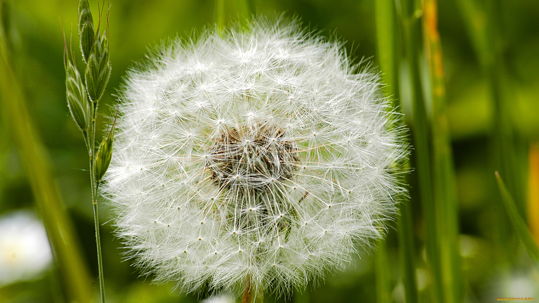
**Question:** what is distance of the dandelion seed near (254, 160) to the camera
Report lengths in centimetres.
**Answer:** It's 9.0 centimetres away.

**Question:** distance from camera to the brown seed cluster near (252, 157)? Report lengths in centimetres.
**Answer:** Around 9.0 centimetres.

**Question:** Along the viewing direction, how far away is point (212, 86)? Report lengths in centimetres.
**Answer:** I'd estimate 9.4 centimetres.

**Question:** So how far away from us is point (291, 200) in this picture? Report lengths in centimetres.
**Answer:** That's 9.0 centimetres.

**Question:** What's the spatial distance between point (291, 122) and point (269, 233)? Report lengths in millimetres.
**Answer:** Roughly 19 millimetres in a straight line.

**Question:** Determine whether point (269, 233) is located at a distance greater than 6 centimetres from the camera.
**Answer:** yes

